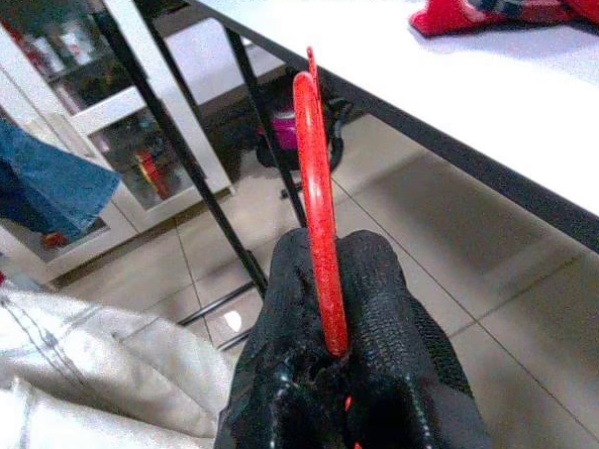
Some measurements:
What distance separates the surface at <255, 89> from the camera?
0.830 meters.
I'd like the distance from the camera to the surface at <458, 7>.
0.300 meters, roughly.
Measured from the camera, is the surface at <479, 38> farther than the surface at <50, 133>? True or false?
false
